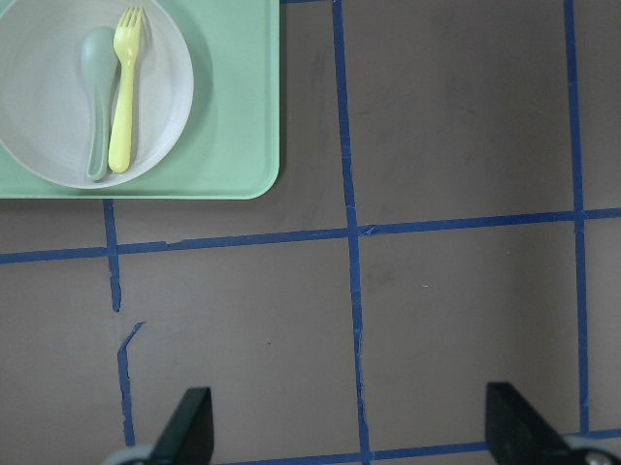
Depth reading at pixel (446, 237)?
0.473 meters.
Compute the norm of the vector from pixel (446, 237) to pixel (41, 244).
0.416 meters.
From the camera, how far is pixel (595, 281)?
0.484 meters.
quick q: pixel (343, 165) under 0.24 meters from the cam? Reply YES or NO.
NO.
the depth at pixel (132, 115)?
0.448 meters.
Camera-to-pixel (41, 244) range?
0.455 meters.
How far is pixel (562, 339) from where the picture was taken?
0.487 meters.
